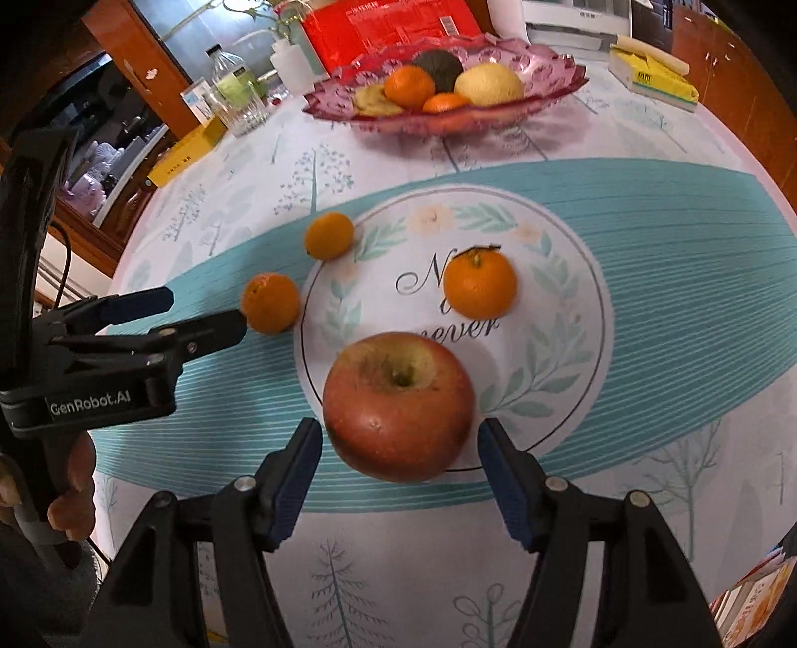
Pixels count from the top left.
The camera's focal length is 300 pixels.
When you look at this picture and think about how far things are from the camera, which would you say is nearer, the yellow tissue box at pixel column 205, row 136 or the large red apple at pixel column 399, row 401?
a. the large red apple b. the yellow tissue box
a
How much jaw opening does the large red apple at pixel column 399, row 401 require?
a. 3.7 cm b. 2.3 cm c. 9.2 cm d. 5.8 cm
d
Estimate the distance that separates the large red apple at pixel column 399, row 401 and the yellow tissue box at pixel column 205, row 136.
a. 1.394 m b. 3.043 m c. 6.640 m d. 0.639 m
d
